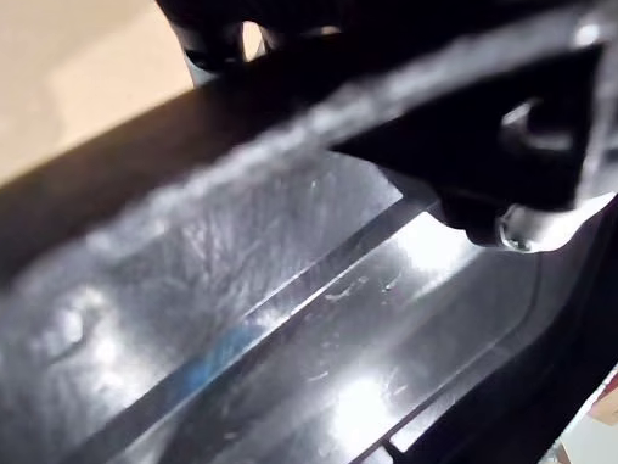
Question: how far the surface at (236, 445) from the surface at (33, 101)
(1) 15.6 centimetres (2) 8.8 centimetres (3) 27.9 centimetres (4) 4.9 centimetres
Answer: 3

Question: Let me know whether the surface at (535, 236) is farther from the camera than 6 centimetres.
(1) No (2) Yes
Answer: 2

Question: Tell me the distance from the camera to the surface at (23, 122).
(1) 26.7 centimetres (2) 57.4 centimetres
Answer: 1

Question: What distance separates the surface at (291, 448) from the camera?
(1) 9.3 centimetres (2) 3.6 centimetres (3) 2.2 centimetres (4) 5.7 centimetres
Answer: 1

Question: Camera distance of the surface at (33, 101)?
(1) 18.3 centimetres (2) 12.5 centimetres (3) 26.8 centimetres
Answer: 3

